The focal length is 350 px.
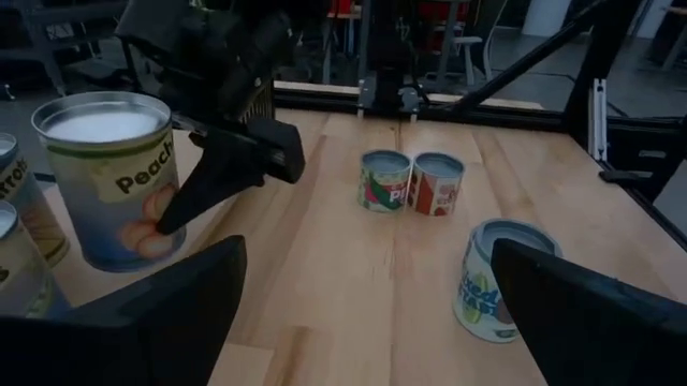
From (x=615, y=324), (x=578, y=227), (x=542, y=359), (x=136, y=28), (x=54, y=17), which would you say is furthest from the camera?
(x=54, y=17)

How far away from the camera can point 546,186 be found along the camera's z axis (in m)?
0.52

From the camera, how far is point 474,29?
9.718 feet

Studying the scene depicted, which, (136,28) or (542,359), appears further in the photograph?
(136,28)

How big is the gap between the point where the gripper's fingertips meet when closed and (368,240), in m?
0.29

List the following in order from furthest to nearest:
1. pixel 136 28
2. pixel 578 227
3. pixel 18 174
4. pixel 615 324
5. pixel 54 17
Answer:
pixel 54 17, pixel 578 227, pixel 18 174, pixel 136 28, pixel 615 324

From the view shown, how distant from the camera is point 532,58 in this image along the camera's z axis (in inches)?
25.44

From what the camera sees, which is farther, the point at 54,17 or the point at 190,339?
the point at 54,17

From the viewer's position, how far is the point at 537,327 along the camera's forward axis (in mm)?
88

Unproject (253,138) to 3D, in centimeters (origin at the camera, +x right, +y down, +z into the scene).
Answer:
(-6.1, -3.8, 23.2)

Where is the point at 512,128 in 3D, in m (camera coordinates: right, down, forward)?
(0.340, -0.139, 0.704)

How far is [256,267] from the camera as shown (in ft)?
1.16

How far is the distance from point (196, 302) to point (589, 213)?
20.66 inches

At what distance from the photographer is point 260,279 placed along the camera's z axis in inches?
13.45

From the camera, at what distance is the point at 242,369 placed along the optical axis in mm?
266

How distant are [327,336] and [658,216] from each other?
0.48 metres

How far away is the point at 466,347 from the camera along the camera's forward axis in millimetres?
289

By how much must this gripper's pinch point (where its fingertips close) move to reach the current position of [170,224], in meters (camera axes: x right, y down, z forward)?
(-0.127, 0.000, 0.120)

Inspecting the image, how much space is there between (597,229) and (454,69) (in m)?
2.92

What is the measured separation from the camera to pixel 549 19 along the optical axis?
427.6 cm

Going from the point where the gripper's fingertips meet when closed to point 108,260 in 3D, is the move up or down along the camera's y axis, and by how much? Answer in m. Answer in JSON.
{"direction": "down", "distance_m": 0.022}

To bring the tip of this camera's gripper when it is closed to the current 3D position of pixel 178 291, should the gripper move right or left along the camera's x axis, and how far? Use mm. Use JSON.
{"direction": "left", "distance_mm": 44}

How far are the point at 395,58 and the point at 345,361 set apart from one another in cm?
53.4

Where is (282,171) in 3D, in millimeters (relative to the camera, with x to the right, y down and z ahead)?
(-47, -19, 262)

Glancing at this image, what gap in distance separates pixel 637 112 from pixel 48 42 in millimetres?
4972

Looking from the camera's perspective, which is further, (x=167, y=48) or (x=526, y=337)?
(x=167, y=48)

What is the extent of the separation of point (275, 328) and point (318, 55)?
3.57 meters
